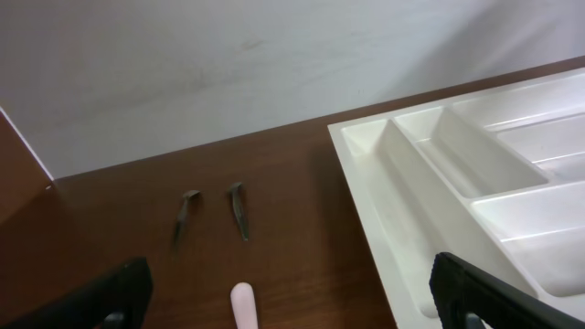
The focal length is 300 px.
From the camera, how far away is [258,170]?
19.32 inches

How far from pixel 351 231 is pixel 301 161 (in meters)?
0.180

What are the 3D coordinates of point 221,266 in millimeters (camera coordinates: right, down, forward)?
(-81, 113, 331)

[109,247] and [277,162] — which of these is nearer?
[109,247]

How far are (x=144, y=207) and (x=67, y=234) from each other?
0.124 m

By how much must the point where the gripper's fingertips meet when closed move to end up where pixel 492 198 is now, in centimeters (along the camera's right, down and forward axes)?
(17.7, -0.4, 16.6)

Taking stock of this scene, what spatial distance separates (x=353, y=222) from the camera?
1.125 feet

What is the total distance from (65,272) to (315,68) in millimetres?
508

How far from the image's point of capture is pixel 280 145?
0.548 meters

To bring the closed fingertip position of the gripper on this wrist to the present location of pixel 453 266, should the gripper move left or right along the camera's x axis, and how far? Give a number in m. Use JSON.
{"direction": "right", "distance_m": 0.046}

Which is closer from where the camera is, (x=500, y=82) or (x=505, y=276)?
(x=505, y=276)

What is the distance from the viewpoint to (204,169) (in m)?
0.538

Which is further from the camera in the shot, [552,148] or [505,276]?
[552,148]

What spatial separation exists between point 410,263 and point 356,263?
0.166 ft

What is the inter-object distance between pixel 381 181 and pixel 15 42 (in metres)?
0.670

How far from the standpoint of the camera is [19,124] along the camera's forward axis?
0.592 m

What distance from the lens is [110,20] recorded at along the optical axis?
1.681 ft

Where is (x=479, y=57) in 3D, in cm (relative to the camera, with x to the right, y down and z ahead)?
(36.5, -21.3, 57.8)

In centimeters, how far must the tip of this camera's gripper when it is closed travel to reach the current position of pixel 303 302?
19.9

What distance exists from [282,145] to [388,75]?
0.832ft

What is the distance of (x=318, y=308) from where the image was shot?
263mm

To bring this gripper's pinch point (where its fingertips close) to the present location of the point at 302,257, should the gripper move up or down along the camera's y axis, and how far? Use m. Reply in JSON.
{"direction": "down", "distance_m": 0.064}

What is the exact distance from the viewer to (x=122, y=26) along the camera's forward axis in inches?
20.37

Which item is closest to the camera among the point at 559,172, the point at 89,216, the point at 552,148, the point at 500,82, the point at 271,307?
the point at 271,307

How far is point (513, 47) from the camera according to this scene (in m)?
0.573

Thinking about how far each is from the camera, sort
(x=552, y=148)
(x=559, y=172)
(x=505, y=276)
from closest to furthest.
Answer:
(x=505, y=276) → (x=559, y=172) → (x=552, y=148)

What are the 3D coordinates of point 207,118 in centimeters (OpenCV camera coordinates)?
(-17.6, -9.6, 60.4)
